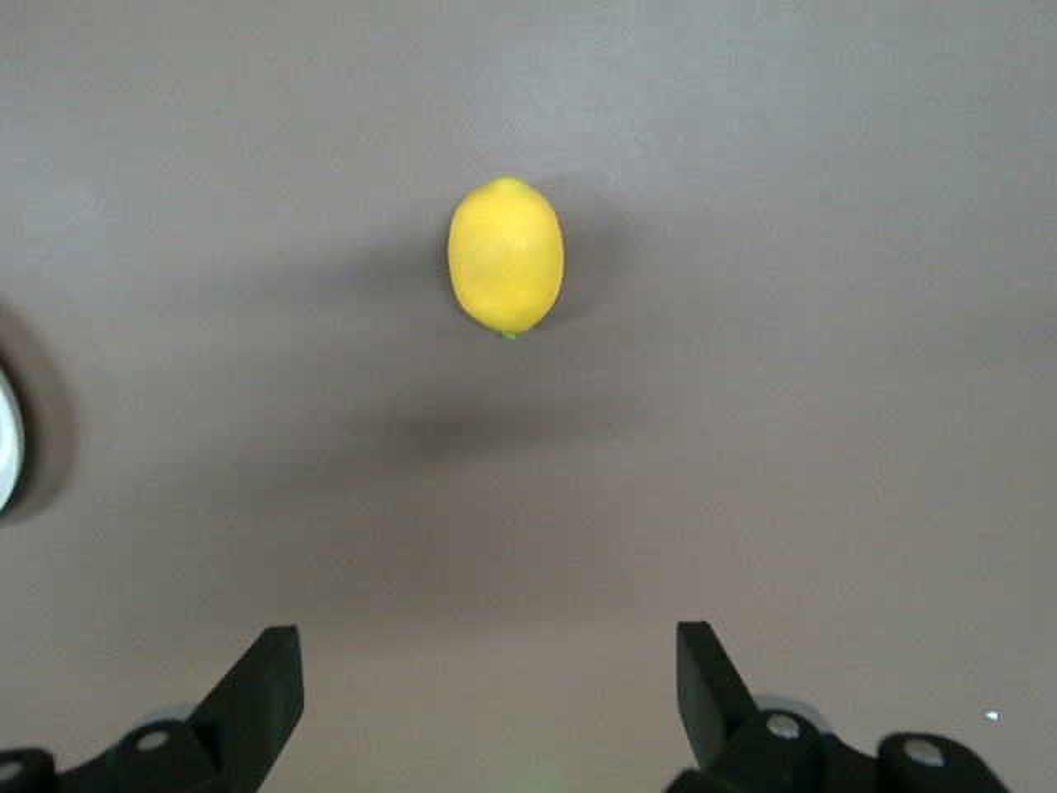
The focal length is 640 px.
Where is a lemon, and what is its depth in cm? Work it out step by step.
Location: (504, 240)
Opposite edges: (505, 177), (505, 336)
Apparent size = 336 - 177 = 159 px
Real size ≈ 8.8 cm
Depth = focal length * real size / apparent size = 640 * 8.8 / 159 = 35.4 cm
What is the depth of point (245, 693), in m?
0.12
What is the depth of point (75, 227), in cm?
39.3
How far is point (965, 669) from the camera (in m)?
0.48
